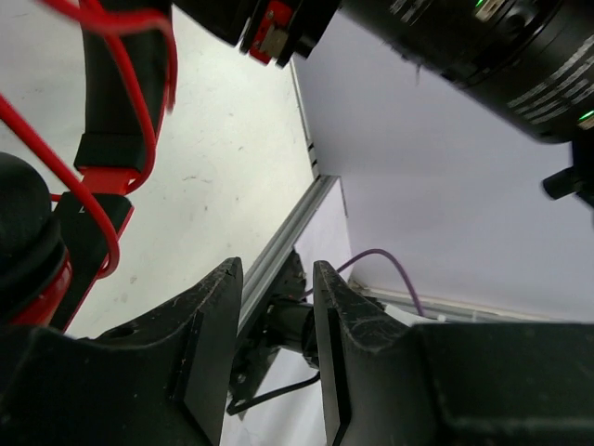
closer to viewer the surface at x=535, y=249 vs the surface at x=158, y=236 = surface at x=158, y=236
farther one between the surface at x=565, y=49 and the surface at x=519, y=171 = surface at x=519, y=171
depth to the surface at x=370, y=55 (centimetres) = 50
